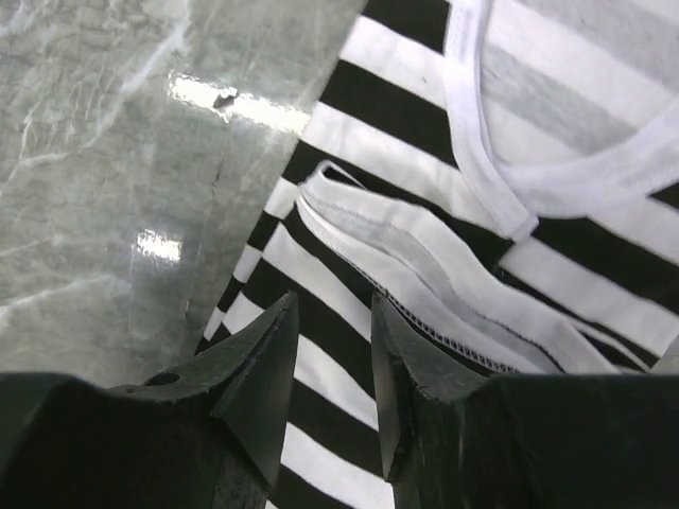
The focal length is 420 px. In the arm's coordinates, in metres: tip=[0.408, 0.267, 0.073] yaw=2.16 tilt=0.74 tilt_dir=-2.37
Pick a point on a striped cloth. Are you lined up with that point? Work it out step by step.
Striped cloth: pixel (578, 73)
Where the gripper would land, going straight down: (352, 280)
Gap right in the image ≈ 0.094 m
Gap up in the image ≈ 0.089 m
Image right, in the arm's axes = (cos(yaw), sin(yaw)) = (cos(2.16), sin(2.16)) = (-0.556, 0.831)
Image up, in the arm's axes = (-sin(yaw), cos(yaw)) = (-0.831, -0.556)
Move = gap right × image right + gap up × image up = 0.094 × (-0.556, 0.831) + 0.089 × (-0.831, -0.556) = (-0.126, 0.029) m
Goal = tip + move = (0.408, 0.267) + (-0.126, 0.029) = (0.282, 0.296) m
Distance to move = √((-0.126)² + 0.029²) = 0.129 m
Lined up (within 0.02 m)? 0.129 ≥ 0.02, so no
